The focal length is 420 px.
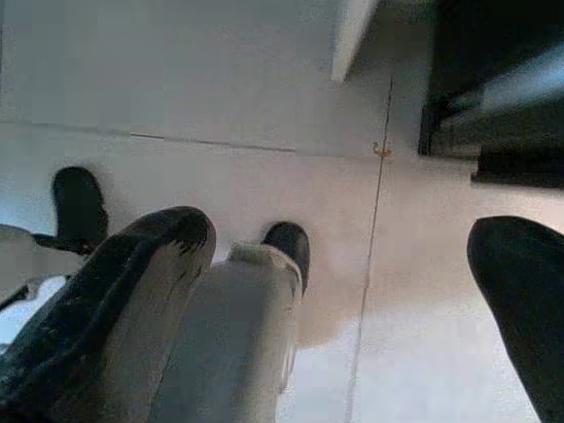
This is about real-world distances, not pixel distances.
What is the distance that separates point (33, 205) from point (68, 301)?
2.219 ft

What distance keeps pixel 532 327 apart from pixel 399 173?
51.8 centimetres

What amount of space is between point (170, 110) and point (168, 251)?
1.848 ft

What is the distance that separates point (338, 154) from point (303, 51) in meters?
0.15

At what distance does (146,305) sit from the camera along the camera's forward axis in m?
0.07

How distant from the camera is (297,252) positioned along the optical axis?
0.56 metres

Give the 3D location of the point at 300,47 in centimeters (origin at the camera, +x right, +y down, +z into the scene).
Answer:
(2.5, -22.3, 56.2)

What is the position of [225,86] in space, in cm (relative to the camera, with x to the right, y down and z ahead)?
(-7.9, -17.5, 58.6)

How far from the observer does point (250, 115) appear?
1.925 feet

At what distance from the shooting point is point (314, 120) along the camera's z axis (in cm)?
58.0

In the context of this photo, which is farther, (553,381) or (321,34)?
(321,34)

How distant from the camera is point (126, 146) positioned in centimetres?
61.4

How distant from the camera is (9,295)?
41.8 cm

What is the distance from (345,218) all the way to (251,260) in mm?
259

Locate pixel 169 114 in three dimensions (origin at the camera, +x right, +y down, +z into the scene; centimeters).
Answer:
(-16.2, -14.0, 60.3)

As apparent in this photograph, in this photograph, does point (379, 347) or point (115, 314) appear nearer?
point (115, 314)

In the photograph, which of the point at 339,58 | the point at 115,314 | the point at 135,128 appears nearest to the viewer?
the point at 115,314

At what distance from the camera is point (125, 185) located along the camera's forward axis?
618 mm

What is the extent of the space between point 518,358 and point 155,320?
7.0 centimetres

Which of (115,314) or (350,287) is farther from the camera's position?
(350,287)

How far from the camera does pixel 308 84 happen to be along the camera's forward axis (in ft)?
1.88

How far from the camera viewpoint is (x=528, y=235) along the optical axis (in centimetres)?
8.1

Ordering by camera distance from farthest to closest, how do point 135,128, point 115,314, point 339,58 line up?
point 135,128
point 339,58
point 115,314
